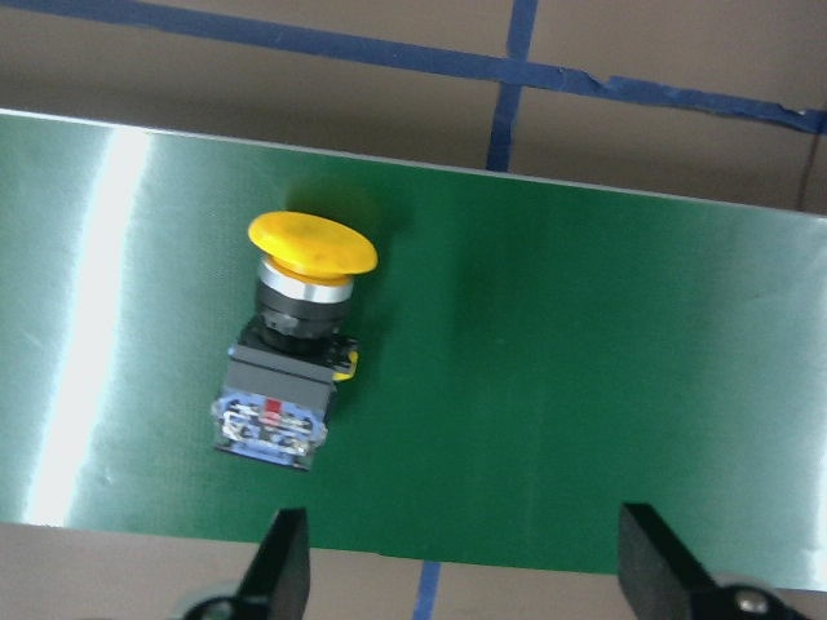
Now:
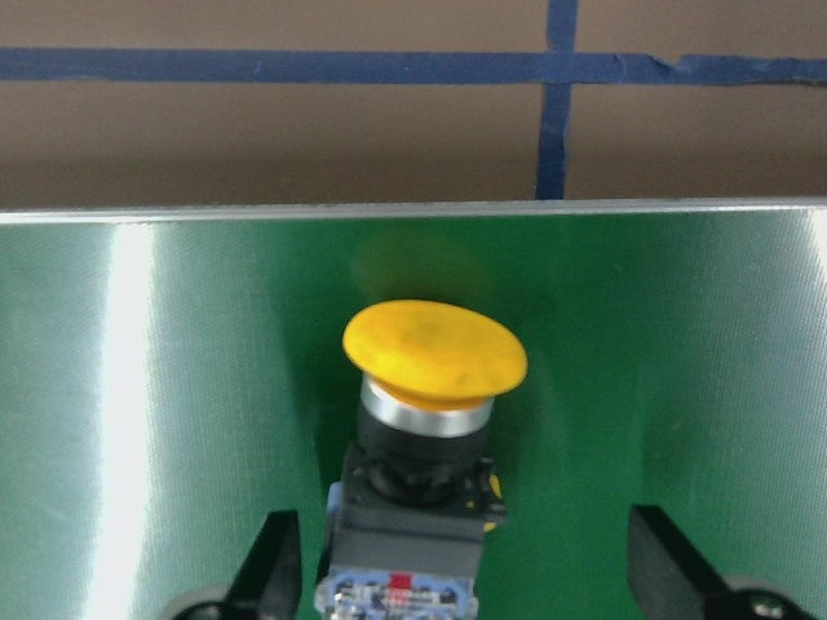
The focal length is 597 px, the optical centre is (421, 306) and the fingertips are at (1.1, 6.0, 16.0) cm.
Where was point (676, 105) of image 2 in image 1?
[601, 114]
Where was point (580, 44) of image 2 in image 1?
[532, 56]
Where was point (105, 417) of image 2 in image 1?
[79, 271]
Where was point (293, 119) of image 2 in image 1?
[298, 81]
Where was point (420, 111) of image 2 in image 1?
[400, 90]
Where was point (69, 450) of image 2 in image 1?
[49, 292]
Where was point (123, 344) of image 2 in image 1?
[104, 219]
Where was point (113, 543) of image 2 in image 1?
[75, 368]
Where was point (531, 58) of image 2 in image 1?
[493, 61]
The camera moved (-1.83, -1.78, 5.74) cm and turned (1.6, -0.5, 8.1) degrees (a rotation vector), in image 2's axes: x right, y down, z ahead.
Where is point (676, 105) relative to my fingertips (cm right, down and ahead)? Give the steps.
Same point in image 1: (601, 114)
Lens distortion: small
With the camera's turn undone = (601, 114) rotated by (-1.6, 0.5, -8.1) degrees = (577, 108)
Shift in x = 577 - 676 = -99 px
Pixels from centre = 577 - 421 = 156 px
Depth = (focal length * move right - pixels from centre * move ahead) / shift = (597 * (-1.83) - 156 * 5.74) / (-99) = (-1092.51 - 895.44) / (-99) = -1987.95 / (-99) = 20.1 cm
Right of the camera = (x - centre x) * depth / focal length = (676 - 421) * 20.1 / 597 = 8.6 cm
Down from the camera = (y - centre y) * depth / focal length = (105 - 306) * 20.1 / 597 = -6.8 cm
From the fingertips = (right, down, depth) - fingertips = (8.6, -6.8, 20.1) - (1.1, 6.0, 16.0) = (7.5, -12.8, 4.1) cm
Would closing now pinch that exact spot? no
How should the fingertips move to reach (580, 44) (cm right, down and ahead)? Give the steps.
Same point in image 1: (532, 56)
Lens distortion: small
With the camera's turn undone = (532, 56) rotated by (-1.6, 0.5, -8.1) degrees = (501, 62)
Shift in x = 501 - 580 = -79 px
Pixels from centre = 501 - 421 = 80 px
Depth = (focal length * move right - pixels from centre * move ahead) / shift = (597 * (-1.83) - 80 * 5.74) / (-79) = (-1092.51 - 459.2) / (-79) = -1551.71 / (-79) = 19.6 cm
Right of the camera = (x - centre x) * depth / focal length = (580 - 421) * 19.6 / 597 = 5.2 cm
Down from the camera = (y - centre y) * depth / focal length = (44 - 306) * 19.6 / 597 = -8.6 cm
From the fingertips = (right, down, depth) - fingertips = (5.2, -8.6, 19.6) - (1.1, 6.0, 16.0) = (4.1, -14.6, 3.6) cm
Would closing now pinch that exact spot? no
